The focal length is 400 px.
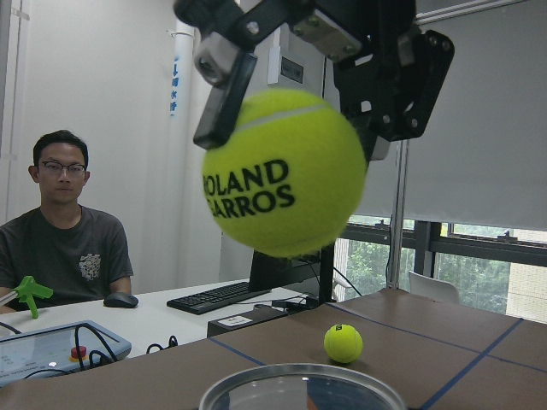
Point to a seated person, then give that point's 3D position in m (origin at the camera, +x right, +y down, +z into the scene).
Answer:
[72,231], at (-0.751, 0.094, 1.481)

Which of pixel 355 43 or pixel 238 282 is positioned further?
pixel 238 282

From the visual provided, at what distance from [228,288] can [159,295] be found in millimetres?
261

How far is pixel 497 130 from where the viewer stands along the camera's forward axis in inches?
93.49

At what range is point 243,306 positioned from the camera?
4.470ft

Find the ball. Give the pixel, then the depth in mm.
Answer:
(285, 176), 137 mm

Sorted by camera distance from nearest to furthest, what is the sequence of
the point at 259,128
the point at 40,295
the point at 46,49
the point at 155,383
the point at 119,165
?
the point at 259,128
the point at 155,383
the point at 40,295
the point at 46,49
the point at 119,165

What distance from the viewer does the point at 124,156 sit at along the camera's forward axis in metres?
2.548

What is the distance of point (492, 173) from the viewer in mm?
2381

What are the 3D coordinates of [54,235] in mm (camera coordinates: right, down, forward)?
(-797, 104, 1440)

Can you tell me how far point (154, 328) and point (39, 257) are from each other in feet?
1.988

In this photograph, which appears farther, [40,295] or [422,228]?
[422,228]

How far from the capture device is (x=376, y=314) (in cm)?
102.6

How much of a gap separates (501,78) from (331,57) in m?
2.651

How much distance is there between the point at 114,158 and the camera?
250.7 cm

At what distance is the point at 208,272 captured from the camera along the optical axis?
2.450 m

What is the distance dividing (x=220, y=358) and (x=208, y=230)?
180.5 cm

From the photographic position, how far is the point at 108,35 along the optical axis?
7.884 ft

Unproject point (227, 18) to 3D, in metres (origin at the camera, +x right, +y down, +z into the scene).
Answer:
(-0.017, -0.069, 0.146)
